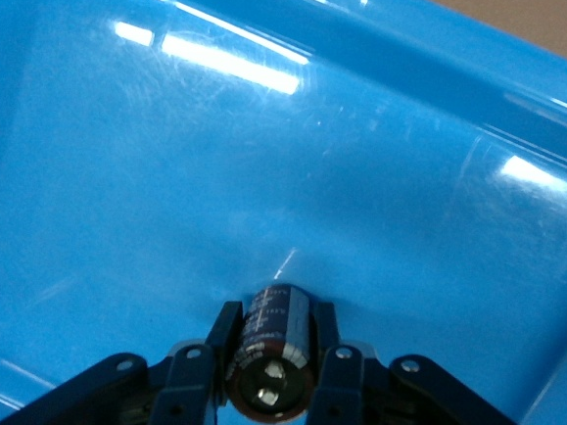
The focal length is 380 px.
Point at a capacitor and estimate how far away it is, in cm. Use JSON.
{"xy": [269, 371], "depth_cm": 11.9}
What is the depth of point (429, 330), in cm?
16.0
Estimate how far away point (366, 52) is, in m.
0.133
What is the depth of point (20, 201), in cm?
16.9
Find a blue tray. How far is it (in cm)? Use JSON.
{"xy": [214, 126], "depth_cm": 15.3}
